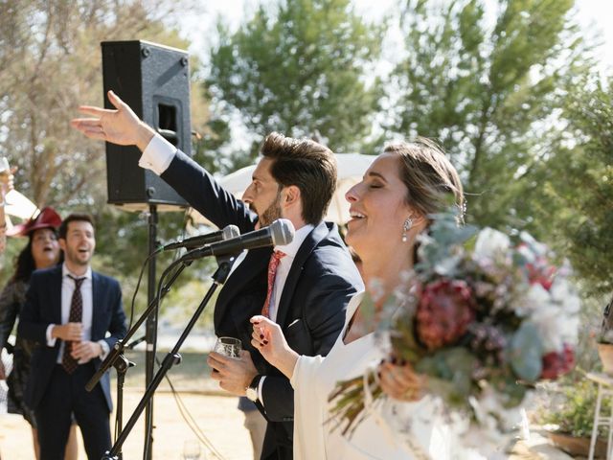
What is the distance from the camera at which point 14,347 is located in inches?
243

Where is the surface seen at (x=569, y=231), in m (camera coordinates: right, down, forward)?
(2.32, 0.01, 7.12)

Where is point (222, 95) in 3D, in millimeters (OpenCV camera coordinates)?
(-2266, -3639, 21812)

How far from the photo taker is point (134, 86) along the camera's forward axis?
5.23 meters

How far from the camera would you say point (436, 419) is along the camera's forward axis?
168 cm

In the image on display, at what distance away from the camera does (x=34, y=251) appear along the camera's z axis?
21.9 feet

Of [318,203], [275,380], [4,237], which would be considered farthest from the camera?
[4,237]

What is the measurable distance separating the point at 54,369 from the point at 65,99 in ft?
31.6

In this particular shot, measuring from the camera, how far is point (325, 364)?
2.47m

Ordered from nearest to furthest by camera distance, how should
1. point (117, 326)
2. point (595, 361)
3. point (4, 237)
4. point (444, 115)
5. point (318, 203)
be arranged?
point (318, 203) < point (4, 237) < point (117, 326) < point (595, 361) < point (444, 115)

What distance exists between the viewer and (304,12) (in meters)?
22.0

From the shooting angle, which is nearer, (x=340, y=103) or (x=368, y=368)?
(x=368, y=368)

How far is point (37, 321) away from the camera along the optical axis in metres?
5.68

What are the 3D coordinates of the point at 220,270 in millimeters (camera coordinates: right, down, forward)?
(-321, 152, 3020)

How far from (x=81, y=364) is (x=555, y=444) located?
507 centimetres

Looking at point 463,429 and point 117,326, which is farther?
point 117,326

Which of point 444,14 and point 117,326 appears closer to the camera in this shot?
point 117,326

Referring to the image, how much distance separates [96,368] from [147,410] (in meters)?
2.44

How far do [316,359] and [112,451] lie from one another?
2.57ft

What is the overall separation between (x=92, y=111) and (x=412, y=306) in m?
2.40

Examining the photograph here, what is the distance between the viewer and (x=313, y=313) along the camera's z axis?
121 inches

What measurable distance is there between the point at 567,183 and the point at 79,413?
4.68 meters

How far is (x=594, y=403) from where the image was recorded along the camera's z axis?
827cm
